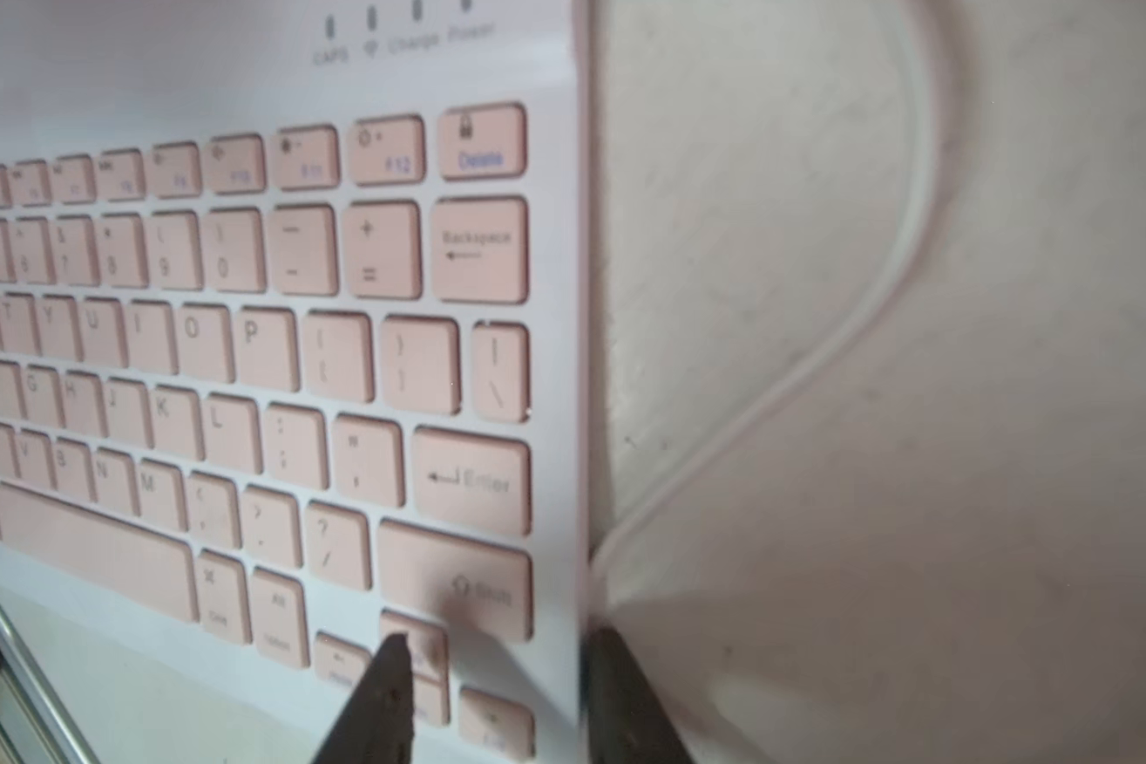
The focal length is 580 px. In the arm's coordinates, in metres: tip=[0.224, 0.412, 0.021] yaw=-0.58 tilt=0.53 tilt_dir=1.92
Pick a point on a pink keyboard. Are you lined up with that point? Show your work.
Pink keyboard: pixel (42, 311)
Where the gripper would land: (516, 653)
Gap right in the image ~ -0.128 m
Gap up in the image ~ 0.046 m
Image right, in the arm's axes = (cos(yaw), sin(yaw)) = (cos(-0.58), sin(-0.58)) = (0.836, -0.548)
Image up, in the arm's axes = (-sin(yaw), cos(yaw)) = (0.548, 0.836)
Move = gap right * image right + gap up * image up = -0.128 * (0.836, -0.548) + 0.046 * (0.548, 0.836) = (-0.082, 0.109) m
New position = tip + move = (0.224, 0.412) + (-0.082, 0.109) = (0.142, 0.521) m
Length of the move = sqrt((-0.082)**2 + 0.109**2) = 0.136 m
Lined up (within 0.02 m)? 0.136 >= 0.02, so no
